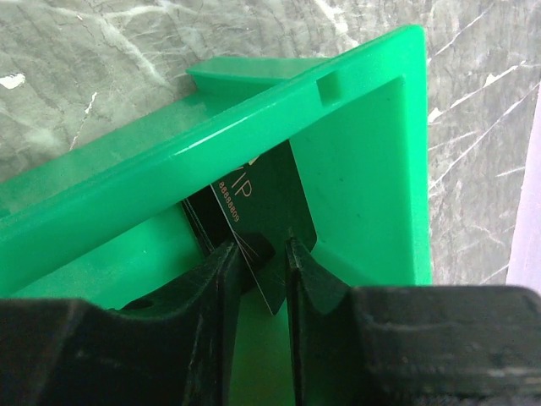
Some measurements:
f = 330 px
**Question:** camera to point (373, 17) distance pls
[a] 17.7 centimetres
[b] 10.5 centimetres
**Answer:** a

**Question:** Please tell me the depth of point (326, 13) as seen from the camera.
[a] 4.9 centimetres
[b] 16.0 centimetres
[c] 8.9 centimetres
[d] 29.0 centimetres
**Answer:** b

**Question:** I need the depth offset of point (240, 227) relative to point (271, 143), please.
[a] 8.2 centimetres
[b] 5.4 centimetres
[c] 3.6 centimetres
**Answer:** a

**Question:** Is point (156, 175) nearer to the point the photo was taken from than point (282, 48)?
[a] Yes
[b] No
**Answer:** a

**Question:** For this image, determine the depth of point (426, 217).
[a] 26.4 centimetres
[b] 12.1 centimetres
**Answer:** b

